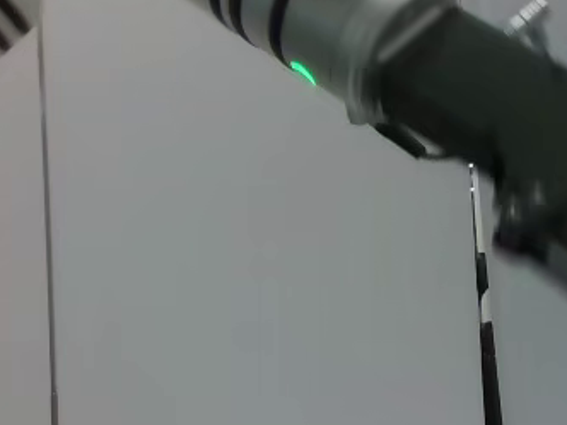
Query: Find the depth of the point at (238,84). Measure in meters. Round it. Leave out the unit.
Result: 0.96
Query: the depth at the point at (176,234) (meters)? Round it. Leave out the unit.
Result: 0.91
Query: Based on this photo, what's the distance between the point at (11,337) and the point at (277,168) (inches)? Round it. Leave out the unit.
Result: 11
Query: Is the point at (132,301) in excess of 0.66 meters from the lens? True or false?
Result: True.
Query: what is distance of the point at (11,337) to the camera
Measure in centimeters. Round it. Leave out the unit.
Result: 84
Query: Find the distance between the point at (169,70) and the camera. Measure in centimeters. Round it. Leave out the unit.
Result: 93
